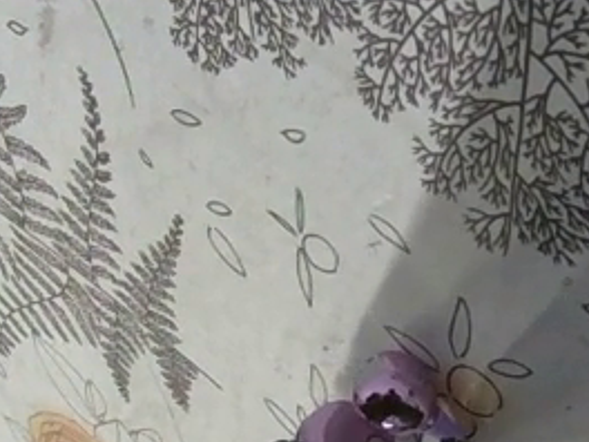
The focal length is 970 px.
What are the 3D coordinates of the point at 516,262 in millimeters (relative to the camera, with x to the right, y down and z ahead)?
(30, 6, 127)

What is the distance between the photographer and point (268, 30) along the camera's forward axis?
0.136m

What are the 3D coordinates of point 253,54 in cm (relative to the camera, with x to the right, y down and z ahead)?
(-0.5, -2.3, 14.0)

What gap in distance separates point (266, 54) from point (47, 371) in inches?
4.72

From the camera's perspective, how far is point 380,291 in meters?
0.146

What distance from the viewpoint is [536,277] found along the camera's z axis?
0.126 meters

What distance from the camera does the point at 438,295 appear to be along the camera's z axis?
0.139 metres

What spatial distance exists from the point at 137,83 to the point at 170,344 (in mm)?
55

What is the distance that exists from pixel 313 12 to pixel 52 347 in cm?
12.1

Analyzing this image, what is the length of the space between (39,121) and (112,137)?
0.75 inches

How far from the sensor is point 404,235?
0.138m

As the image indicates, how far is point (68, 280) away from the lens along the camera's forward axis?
7.92 inches

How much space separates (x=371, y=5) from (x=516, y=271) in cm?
3.9

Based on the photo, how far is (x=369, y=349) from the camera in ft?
0.504

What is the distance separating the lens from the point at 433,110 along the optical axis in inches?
4.89

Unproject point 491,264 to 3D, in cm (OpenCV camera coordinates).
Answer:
(2.7, 0.6, 13.0)

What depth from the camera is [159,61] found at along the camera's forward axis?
15.3 centimetres
